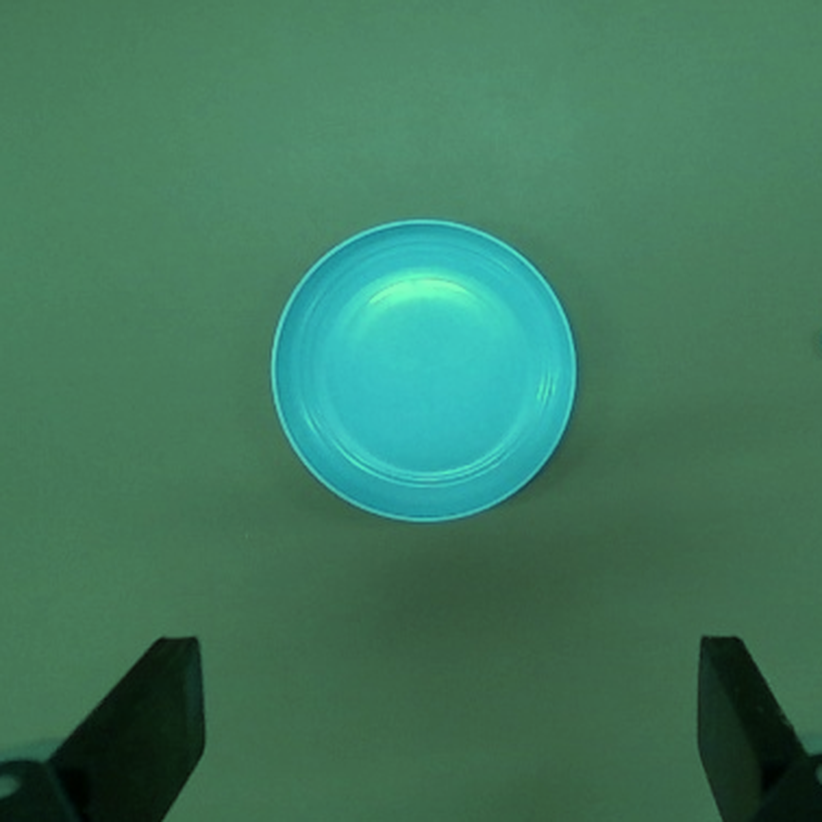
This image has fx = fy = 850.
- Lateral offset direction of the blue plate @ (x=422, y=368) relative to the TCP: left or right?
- Left
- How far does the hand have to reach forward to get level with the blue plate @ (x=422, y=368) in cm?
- 40.6 cm
